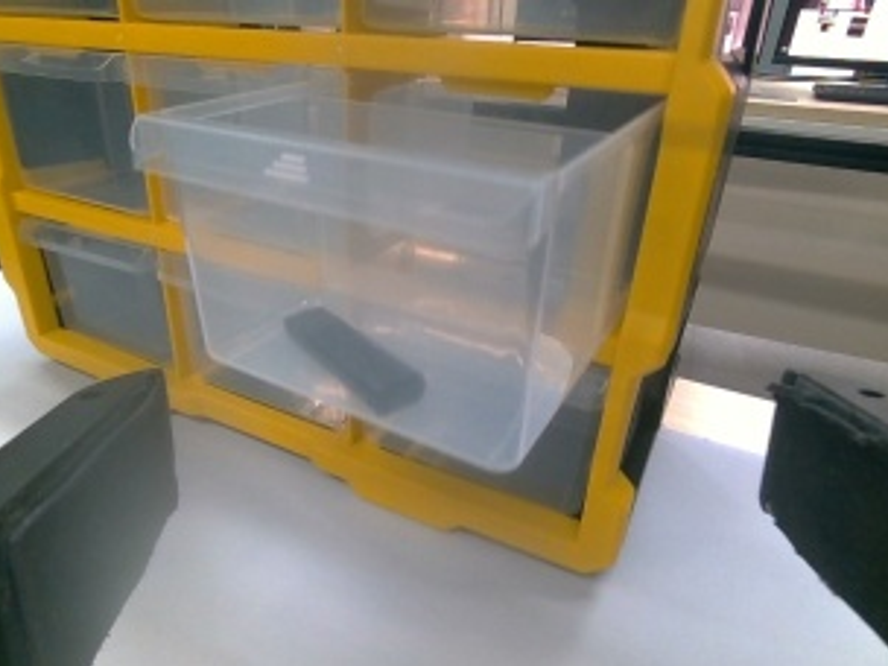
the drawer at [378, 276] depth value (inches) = 7
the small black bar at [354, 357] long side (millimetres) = 46
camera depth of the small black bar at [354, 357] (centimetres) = 19
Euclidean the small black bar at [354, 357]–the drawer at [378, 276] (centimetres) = 3
